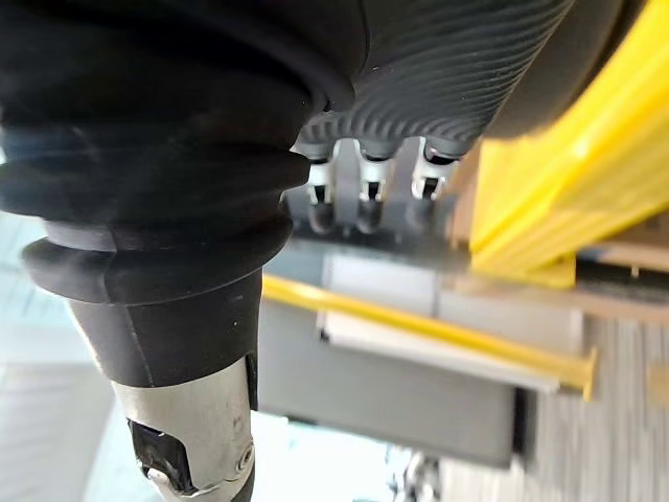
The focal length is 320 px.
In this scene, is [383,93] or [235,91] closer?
[235,91]

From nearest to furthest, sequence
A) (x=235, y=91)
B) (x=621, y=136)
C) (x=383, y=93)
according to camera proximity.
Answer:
(x=235, y=91) → (x=383, y=93) → (x=621, y=136)

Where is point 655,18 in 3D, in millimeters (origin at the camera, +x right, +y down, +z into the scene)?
(85, -63, 77)

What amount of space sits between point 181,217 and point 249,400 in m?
0.055

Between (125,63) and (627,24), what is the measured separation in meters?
0.125

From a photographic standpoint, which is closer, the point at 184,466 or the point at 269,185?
the point at 269,185

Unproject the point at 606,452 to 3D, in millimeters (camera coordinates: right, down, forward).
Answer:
(771, 519, 853)

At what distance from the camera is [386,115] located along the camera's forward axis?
8.4 cm

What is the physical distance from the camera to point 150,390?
2.73 inches

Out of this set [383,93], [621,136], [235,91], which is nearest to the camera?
[235,91]

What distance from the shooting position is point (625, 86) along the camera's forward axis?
0.094 metres

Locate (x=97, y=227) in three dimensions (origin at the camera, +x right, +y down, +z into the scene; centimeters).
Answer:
(-3.6, -0.6, 5.0)

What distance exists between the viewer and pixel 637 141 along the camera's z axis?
10.8cm

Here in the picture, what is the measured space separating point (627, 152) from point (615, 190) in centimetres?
3.6

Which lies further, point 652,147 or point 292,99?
point 652,147

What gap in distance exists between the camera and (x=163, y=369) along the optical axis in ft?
0.221

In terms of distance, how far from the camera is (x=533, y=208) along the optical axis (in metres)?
0.170

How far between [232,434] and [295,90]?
3.25 inches

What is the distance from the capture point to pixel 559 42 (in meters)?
0.088

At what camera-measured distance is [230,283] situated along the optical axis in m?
0.063

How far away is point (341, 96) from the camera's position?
0.063 metres

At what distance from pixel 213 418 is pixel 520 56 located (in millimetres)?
106
